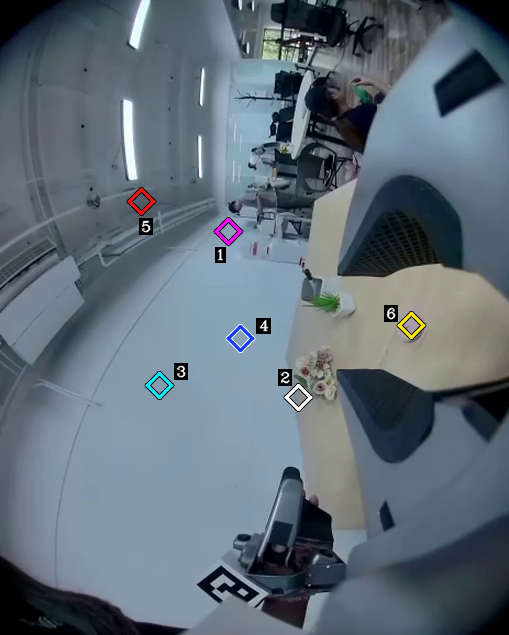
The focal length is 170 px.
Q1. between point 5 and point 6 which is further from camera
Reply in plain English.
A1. Of point 5 and point 6, the more remote from the camera is point 5.

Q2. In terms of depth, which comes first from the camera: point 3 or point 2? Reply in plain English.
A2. In the comparison between point 3 and point 2, the closer to the camera is point 2.

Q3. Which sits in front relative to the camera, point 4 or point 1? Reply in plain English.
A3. For point 4 versus point 1, closer to the camera is point 4.

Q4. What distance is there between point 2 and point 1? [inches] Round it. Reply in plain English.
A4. The 3D distance between point 2 and point 1 comes to 162 inches.

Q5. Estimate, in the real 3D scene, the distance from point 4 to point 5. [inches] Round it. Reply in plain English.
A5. Measured point to point, point 4 and point 5 are 159 inches apart.

